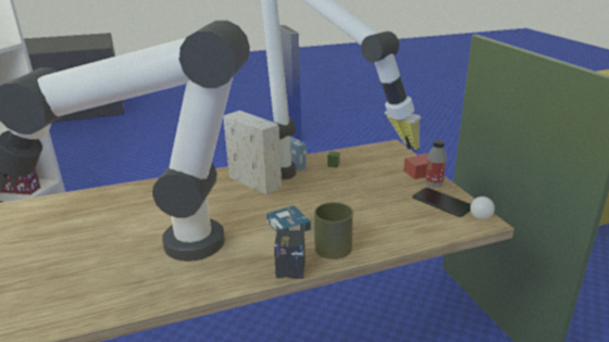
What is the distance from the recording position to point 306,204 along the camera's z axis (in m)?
1.34

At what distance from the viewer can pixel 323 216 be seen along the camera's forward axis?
1.16 metres

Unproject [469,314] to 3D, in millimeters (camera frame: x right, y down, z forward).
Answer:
(609, 530, 1824)

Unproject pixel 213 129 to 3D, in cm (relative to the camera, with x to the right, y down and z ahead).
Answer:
(-18.1, -8.2, 102.1)

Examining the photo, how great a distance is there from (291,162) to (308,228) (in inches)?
12.68

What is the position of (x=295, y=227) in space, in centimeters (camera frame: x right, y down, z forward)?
(-2.1, 13.5, 119.8)

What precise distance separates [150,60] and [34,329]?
541mm

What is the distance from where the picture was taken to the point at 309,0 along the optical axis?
3.660 feet

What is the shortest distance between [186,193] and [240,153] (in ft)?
1.22

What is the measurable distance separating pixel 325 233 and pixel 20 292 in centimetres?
63.1

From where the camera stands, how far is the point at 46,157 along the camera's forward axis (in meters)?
2.16

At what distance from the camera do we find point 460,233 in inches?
46.94

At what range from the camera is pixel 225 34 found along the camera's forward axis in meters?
0.92

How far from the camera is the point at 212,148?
1.05 m

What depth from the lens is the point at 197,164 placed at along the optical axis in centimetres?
104.7

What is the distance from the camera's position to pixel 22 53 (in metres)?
1.96

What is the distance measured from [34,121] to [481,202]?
998 millimetres
